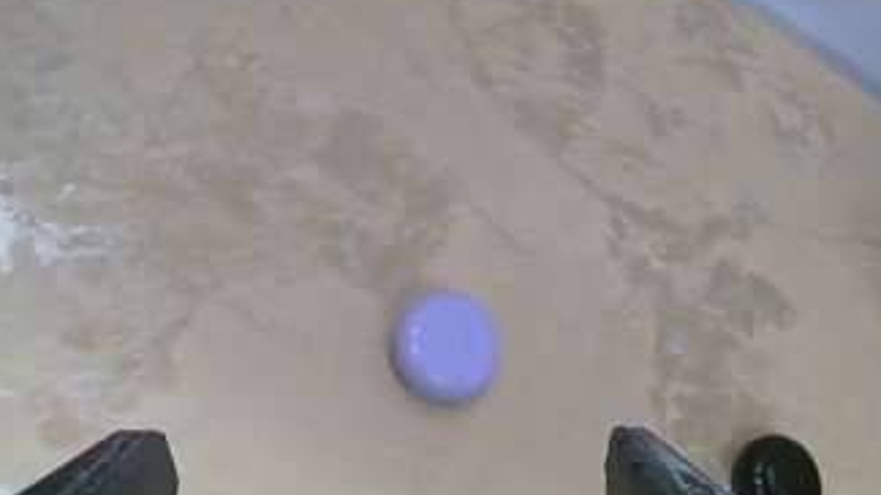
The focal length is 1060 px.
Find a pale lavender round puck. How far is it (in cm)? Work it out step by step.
Pixel: (441, 335)
Endpoints: (445, 292), (445, 403)
Span in pixels = 403 − 292 = 111 px
Physical span ≈ 4.9 cm
Distance from the camera = focal length × physical span / span in pixels = 1060 × 4.9 / 111 = 46.8 cm
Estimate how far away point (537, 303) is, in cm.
51.3
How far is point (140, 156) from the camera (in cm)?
44.6
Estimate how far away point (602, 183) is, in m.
0.555
